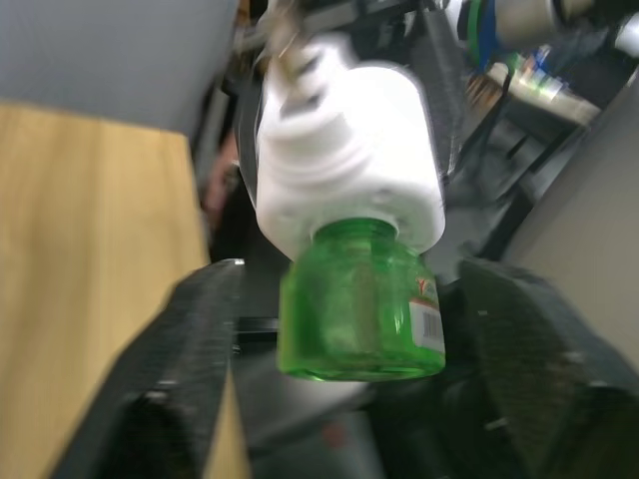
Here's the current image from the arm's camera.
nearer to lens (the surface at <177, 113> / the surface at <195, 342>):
surface at <195, 342>
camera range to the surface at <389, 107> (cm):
9
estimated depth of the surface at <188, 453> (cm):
6
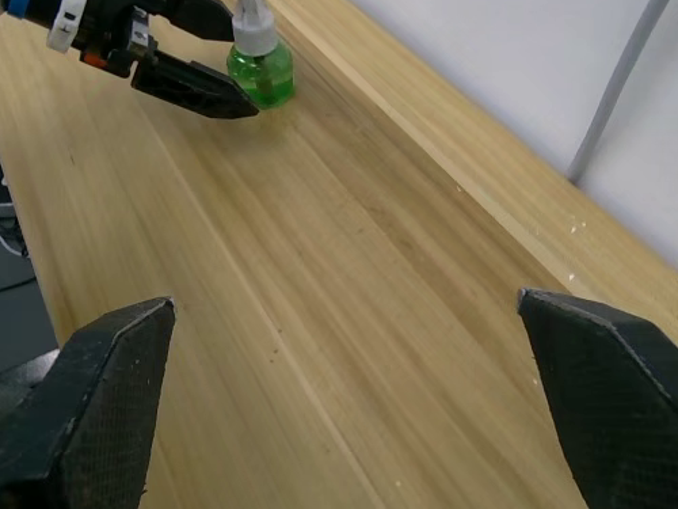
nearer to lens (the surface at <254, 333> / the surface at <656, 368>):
surface at <656, 368>
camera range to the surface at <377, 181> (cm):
33
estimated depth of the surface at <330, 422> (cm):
24
